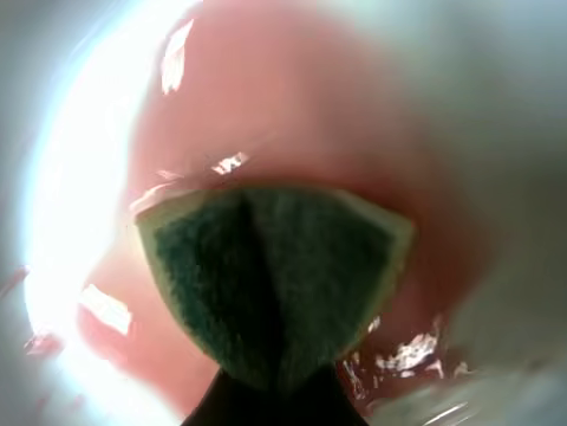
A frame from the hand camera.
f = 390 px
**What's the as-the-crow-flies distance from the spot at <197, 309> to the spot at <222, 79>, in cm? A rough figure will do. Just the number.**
5

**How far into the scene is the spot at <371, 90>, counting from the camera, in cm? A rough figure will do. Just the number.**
8

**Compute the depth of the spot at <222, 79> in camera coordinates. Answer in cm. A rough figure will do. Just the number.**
8

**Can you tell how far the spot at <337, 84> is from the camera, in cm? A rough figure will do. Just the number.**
8

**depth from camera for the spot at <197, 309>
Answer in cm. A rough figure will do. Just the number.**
8

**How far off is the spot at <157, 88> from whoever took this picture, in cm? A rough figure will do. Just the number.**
9

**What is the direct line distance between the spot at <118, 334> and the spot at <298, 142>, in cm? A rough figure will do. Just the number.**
7

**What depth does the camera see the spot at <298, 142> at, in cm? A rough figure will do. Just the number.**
9

